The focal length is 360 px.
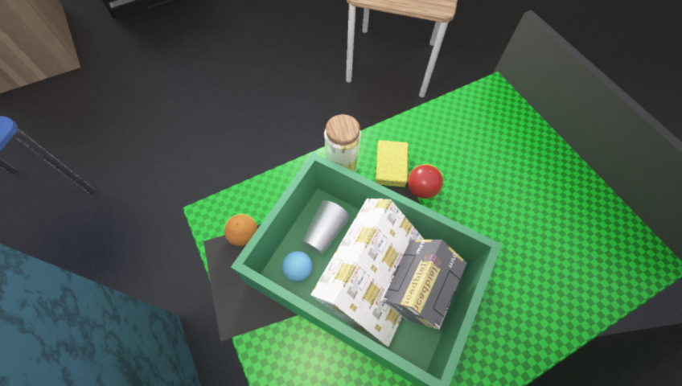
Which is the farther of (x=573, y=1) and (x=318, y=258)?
(x=573, y=1)

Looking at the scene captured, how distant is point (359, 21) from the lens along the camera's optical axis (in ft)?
6.812

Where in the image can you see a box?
(425,281)

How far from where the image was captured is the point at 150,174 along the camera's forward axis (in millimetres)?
1605

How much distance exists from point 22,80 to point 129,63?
1.596 feet

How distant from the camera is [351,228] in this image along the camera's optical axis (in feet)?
2.086

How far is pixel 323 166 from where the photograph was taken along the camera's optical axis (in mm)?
698

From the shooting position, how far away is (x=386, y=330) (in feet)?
2.026

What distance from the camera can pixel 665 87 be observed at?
1.889m

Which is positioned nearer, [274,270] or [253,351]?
[253,351]

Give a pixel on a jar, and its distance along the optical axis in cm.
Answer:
(343, 141), 68.7 cm

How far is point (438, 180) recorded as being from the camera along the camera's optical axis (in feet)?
2.454

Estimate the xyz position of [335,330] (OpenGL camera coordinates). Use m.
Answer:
(-0.008, -0.213, -0.566)

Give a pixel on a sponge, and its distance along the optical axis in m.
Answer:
(392, 164), 0.799 m

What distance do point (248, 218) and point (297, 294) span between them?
177 mm

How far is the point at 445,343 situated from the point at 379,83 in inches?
59.03

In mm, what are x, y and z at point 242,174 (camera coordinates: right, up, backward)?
(-436, 80, -1611)

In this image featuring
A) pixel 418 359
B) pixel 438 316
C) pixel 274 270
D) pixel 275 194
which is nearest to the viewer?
pixel 438 316

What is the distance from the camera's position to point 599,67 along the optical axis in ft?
6.385

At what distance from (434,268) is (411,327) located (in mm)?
163
